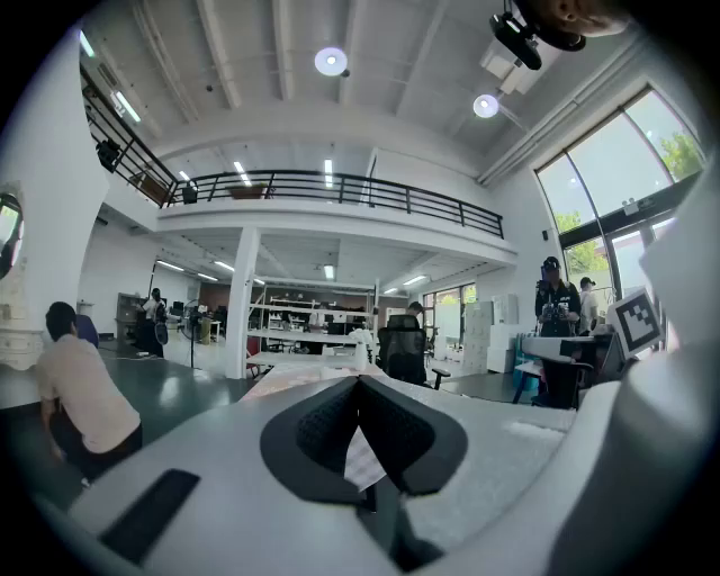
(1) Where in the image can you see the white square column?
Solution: (x=241, y=304)
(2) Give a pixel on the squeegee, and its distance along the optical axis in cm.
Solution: Can't see any squeegee
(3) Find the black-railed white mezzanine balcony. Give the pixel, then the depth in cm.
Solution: (x=338, y=192), 289 cm
